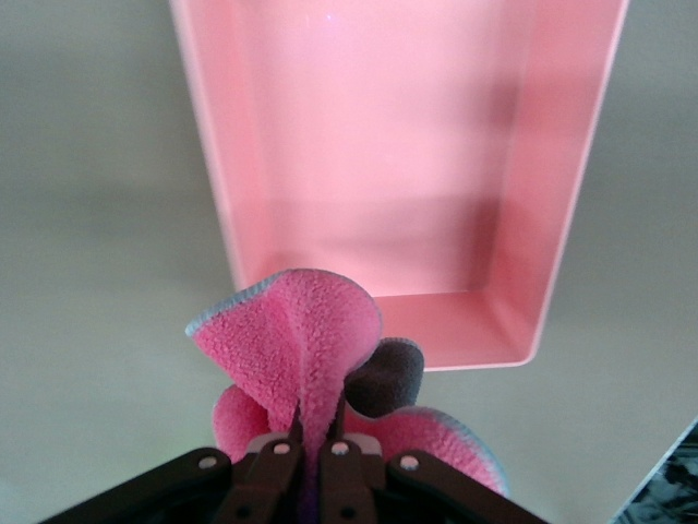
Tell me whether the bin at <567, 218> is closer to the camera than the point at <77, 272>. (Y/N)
Y
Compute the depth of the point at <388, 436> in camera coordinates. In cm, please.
14.0 cm
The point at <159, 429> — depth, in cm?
55.2 cm
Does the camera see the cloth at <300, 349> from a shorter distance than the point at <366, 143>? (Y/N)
Y
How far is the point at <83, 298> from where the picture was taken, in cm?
43.7 cm
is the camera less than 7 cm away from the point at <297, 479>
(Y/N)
N
